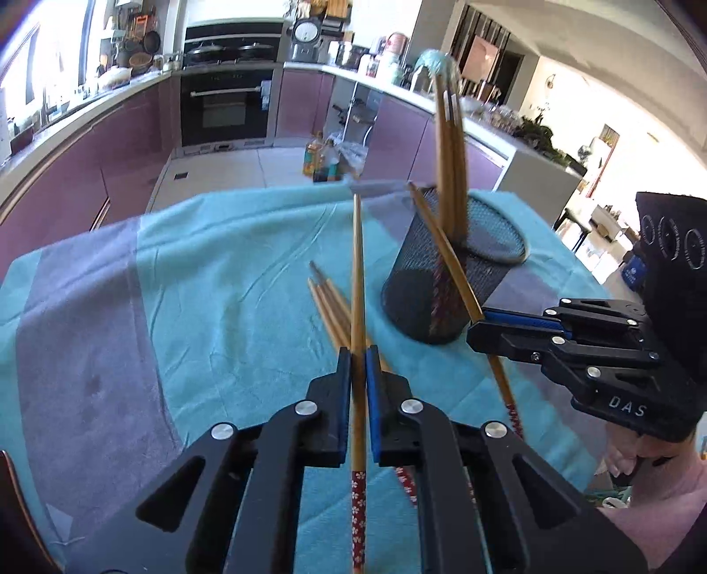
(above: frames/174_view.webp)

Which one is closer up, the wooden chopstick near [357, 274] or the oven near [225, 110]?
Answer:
the wooden chopstick
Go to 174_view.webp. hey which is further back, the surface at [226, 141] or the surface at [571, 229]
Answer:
the surface at [571, 229]
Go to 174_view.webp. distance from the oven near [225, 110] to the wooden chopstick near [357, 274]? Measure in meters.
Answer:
approx. 2.28 m
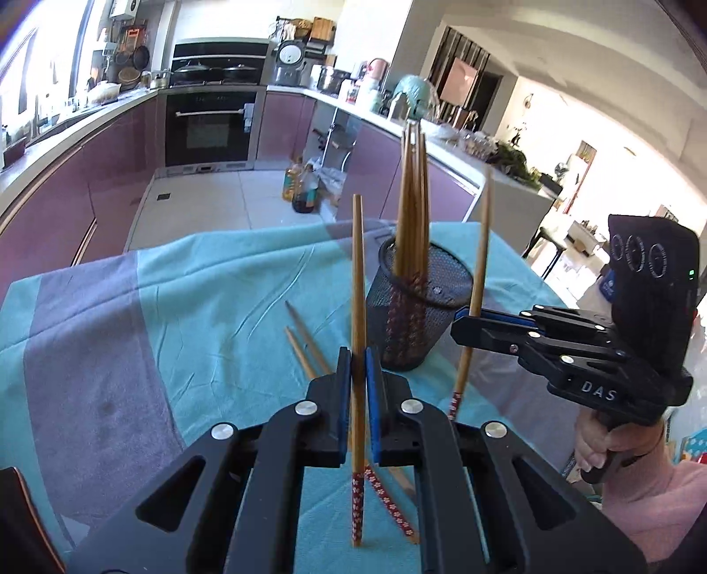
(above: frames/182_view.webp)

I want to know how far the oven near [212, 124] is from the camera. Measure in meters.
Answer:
approx. 1.67 m
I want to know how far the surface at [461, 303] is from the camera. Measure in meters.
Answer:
approx. 0.19 m
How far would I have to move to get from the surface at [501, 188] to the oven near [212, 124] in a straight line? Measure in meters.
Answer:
approx. 2.10 m
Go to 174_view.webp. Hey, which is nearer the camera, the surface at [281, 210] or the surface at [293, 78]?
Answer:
the surface at [281, 210]
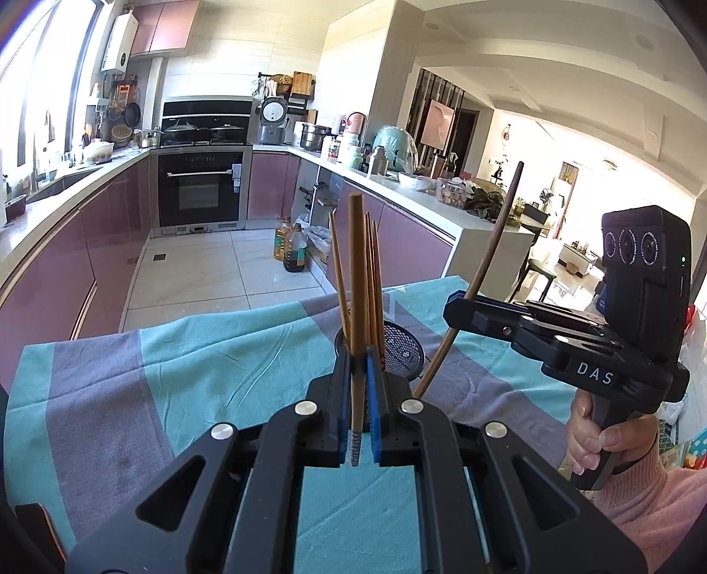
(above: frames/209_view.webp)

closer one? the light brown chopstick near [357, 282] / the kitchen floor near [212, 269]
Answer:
the light brown chopstick
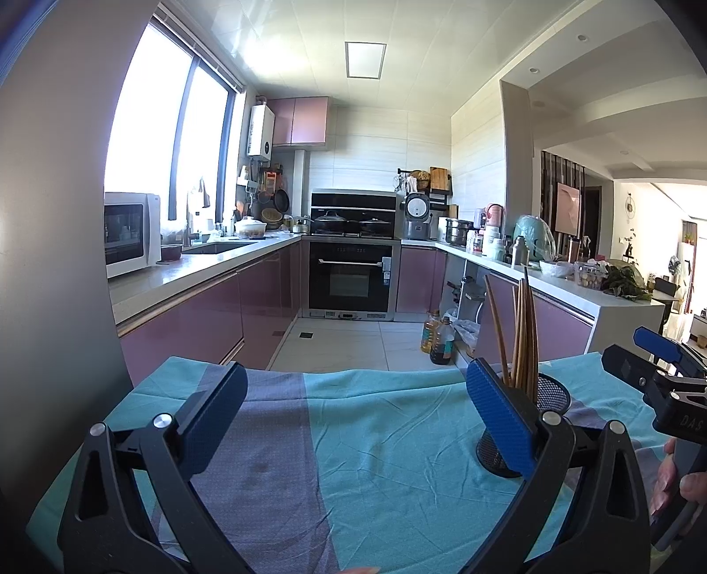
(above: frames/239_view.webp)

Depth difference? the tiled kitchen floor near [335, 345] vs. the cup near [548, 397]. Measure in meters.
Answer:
approx. 1.83 m
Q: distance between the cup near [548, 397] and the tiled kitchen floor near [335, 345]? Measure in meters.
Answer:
approx. 1.90 m
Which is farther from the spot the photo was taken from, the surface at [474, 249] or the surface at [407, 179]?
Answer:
the surface at [407, 179]
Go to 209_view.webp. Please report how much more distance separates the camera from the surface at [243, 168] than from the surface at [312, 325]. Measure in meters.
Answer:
approx. 1.61 m
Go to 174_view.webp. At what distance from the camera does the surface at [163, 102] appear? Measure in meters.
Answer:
approx. 1.27 m
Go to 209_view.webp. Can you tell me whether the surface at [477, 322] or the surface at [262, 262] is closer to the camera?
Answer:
the surface at [477, 322]
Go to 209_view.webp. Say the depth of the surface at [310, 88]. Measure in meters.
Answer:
approx. 2.25 m
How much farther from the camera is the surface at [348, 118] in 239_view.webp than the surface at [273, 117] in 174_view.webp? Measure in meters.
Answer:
0.74 m
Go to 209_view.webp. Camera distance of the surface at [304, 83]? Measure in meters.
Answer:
approx. 2.19 m
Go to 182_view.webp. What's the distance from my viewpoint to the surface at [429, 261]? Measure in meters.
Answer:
approx. 0.25 m
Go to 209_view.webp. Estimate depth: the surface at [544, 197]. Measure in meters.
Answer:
approx. 4.55 m
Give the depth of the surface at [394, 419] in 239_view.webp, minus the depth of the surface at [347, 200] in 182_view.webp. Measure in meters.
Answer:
-1.17 m
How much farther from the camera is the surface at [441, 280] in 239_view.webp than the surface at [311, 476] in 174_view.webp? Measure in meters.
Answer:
2.27 m
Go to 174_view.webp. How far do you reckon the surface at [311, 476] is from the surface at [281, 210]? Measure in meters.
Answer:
approx. 0.24 m
